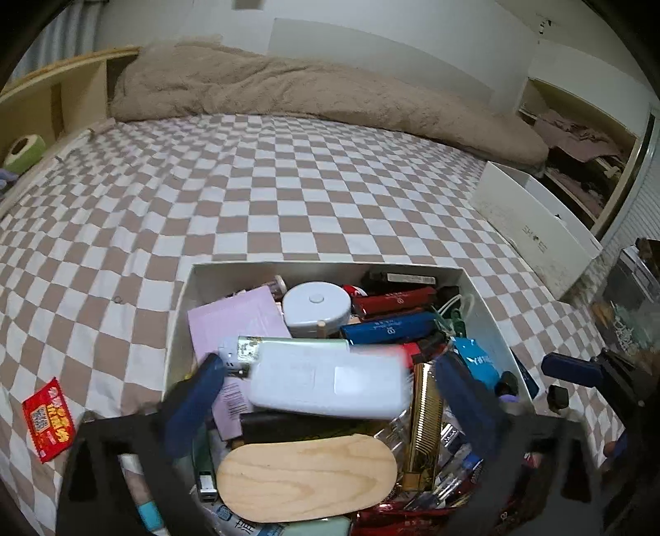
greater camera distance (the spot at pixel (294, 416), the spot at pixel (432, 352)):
The spot at pixel (432, 352)
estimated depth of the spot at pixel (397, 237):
0.327 meters
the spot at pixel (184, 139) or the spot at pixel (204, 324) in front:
The spot at pixel (204, 324)
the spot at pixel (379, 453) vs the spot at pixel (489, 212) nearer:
The spot at pixel (379, 453)
